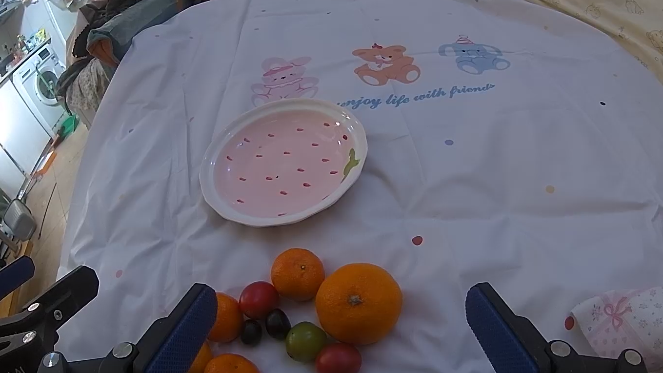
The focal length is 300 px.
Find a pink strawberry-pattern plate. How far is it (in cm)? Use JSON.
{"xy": [354, 137], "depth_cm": 34.5}
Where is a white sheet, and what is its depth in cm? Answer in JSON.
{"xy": [452, 169], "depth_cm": 30.9}
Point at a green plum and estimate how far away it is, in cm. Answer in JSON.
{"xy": [306, 341], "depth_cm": 20.0}
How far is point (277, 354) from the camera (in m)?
0.209
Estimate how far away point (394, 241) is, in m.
0.265
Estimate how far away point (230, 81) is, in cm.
47.4
